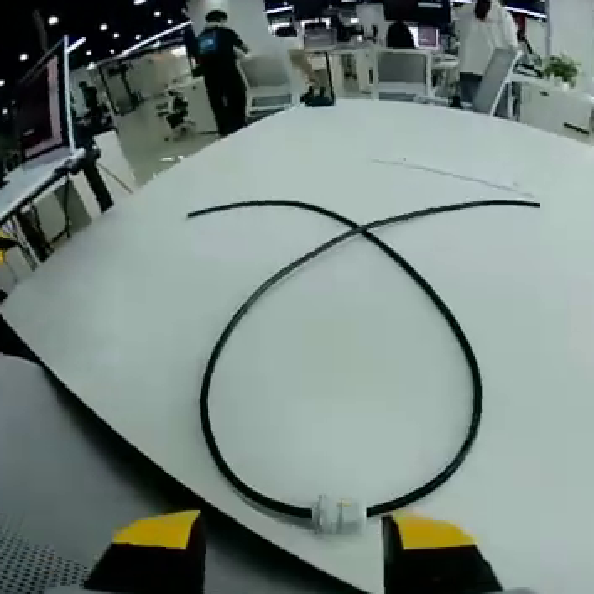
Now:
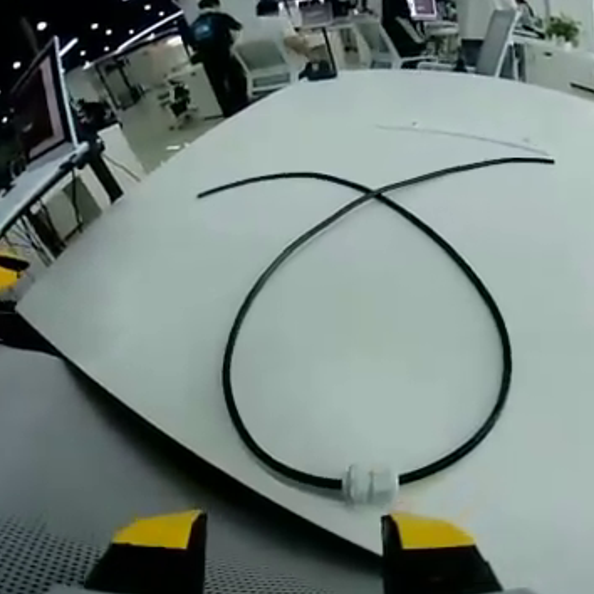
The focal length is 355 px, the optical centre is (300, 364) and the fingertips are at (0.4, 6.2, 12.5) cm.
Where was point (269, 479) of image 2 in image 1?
[241, 504]
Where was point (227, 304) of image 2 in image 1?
[209, 326]
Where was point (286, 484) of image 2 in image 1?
[257, 510]
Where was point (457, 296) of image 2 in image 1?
[433, 336]
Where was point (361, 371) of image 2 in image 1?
[335, 404]
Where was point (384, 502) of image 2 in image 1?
[353, 532]
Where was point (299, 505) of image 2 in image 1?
[270, 532]
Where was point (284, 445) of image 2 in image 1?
[256, 472]
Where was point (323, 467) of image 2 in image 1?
[293, 496]
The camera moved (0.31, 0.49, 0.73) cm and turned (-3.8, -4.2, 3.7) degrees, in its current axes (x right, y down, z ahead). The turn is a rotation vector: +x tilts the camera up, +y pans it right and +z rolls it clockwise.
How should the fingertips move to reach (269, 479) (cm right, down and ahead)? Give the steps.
Match in image 1: (241, 504)
Lens distortion: small
With the camera's turn undone = (241, 504) rotated by (3.8, 4.2, -3.7) degrees = (277, 479)
Shift in x = 277 - 269 = 8 px, too small to triangulate
Estimated depth ≈ 22.5 cm
Right of the camera ≈ -2.1 cm
Down from the camera ≈ 7.6 cm
From the fingertips = (right, down, depth) - fingertips = (-2.1, 7.6, 22.5) - (0.4, 6.2, 12.5) = (-2.5, 1.4, 10.0) cm
Would the fingertips close on that exact spot? no
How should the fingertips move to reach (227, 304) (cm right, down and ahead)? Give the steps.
Match in image 1: (209, 326)
Lens distortion: small
With the camera's turn undone = (209, 326) rotated by (3.8, 4.2, -3.7) degrees = (233, 308)
Shift in x = 233 - 227 = 6 px, too small to triangulate
Estimated depth ≈ 33.0 cm
Right of the camera ≈ -7.0 cm
Down from the camera ≈ -5.7 cm
From the fingertips = (right, down, depth) - fingertips = (-7.0, -5.7, 33.0) - (0.4, 6.2, 12.5) = (-7.4, -11.9, 20.5) cm
Would the fingertips close on that exact spot? no
